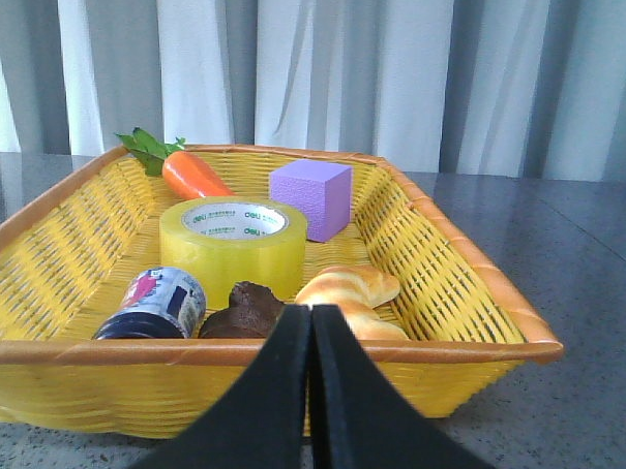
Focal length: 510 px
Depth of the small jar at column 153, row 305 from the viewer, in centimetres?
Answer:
About 26.4 cm.
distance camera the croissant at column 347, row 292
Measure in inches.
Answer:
About 12.4 in.
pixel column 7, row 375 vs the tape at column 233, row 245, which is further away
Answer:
The tape at column 233, row 245.
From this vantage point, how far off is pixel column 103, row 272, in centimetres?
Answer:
About 38.6 cm.
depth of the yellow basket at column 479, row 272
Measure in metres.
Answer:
About 0.300 m.
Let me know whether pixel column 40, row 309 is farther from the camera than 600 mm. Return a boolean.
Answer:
False
